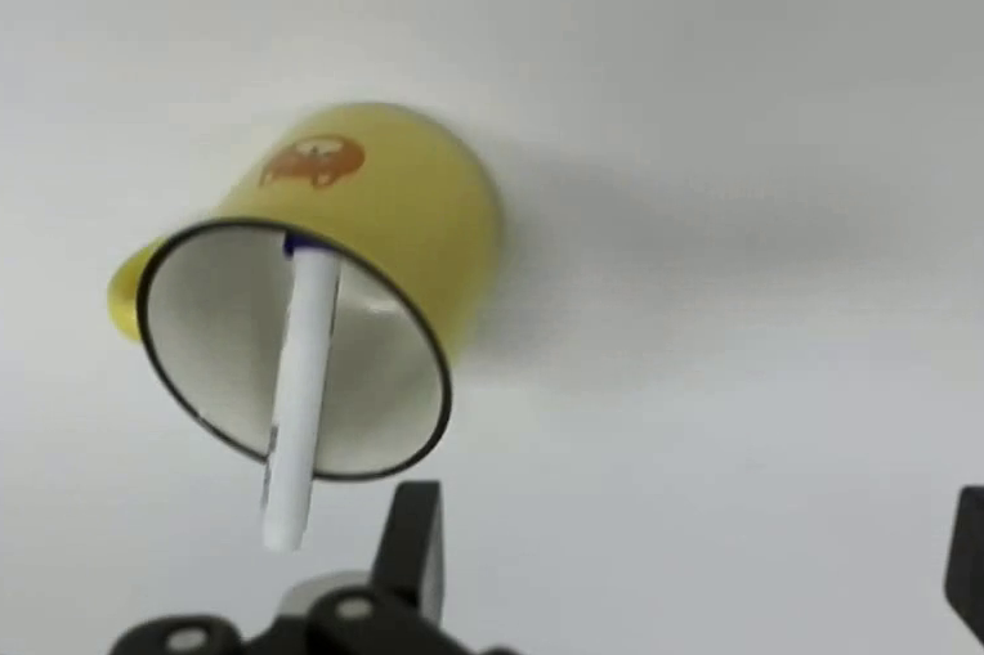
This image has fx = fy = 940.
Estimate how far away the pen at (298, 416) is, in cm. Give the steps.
True span ≈ 8.5 cm
Edge pixels: (284, 549), (317, 249)
Span in the image = √((317 − 284)² + (549 − 249)²) = 302 px
Distance = focal length × true span ÷ span in the image = 940 × 8.5 ÷ 302 = 26.5 cm
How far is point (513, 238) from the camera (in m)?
0.338
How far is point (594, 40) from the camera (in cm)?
28.3
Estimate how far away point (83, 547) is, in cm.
53.8
